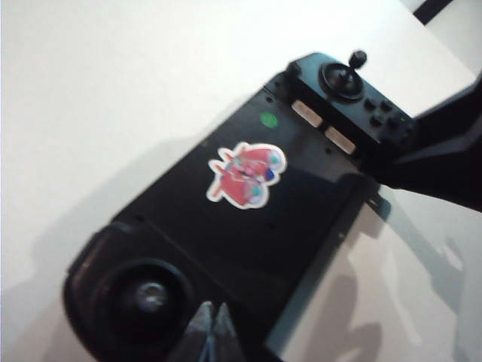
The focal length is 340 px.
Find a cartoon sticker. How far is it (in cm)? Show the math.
Location: (248, 169)
Edges: (214, 173), (279, 178)
Apparent size = sqrt((279 - 214)^2 + (178 - 173)^2) = 65 px
Physical size ≈ 3.4 cm
Depth = focal length * physical size / apparent size = 340 * 3.4 / 65 = 17.8 cm
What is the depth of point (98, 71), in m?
0.19
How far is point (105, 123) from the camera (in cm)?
18.1
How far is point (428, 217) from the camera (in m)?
0.26
